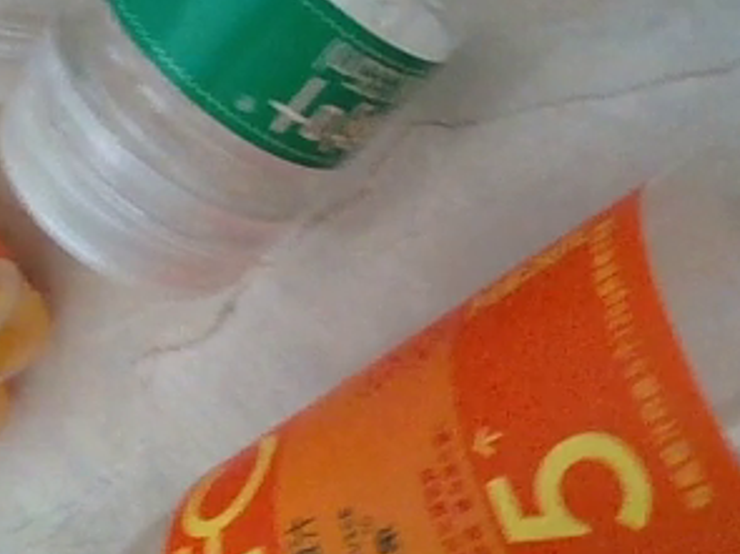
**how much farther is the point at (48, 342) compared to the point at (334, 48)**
7.7 cm

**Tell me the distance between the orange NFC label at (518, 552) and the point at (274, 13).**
6.0 cm

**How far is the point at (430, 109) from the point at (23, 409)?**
10.2 cm

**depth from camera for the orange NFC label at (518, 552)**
8.9 cm

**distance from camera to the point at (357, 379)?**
11.1 cm

